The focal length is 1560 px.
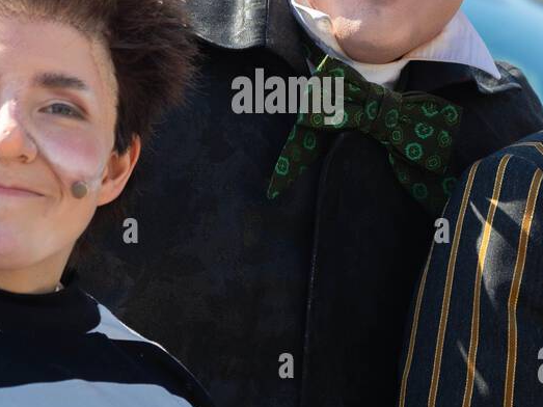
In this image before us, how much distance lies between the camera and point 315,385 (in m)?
2.56

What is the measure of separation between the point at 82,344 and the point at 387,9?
2.83ft

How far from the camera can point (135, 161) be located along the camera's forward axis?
2.22m

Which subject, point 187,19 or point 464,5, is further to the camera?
point 464,5

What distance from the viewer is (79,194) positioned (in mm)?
1997

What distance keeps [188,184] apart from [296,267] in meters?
0.23

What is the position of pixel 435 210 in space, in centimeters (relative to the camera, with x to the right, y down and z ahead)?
(28, 1, 265)

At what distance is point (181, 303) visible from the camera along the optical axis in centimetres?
257

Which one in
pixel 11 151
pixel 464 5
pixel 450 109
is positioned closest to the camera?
pixel 11 151

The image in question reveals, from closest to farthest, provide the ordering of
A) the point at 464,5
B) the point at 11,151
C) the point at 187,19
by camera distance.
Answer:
the point at 11,151
the point at 187,19
the point at 464,5

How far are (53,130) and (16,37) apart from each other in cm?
13

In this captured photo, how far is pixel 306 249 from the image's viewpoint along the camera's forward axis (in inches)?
103

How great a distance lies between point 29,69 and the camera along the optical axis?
1962 millimetres

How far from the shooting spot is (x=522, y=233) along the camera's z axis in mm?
2332

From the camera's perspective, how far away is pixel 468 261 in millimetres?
2344

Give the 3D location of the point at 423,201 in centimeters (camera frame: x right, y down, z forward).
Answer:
(26, 0, 265)

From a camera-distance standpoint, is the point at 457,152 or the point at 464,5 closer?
the point at 457,152

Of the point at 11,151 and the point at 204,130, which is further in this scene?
the point at 204,130

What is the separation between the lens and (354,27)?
8.49 ft

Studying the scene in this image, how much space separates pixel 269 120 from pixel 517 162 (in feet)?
1.55

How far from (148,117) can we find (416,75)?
0.68 metres

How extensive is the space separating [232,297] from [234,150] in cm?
25

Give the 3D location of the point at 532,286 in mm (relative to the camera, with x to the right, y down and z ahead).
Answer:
(386, 122, 2319)
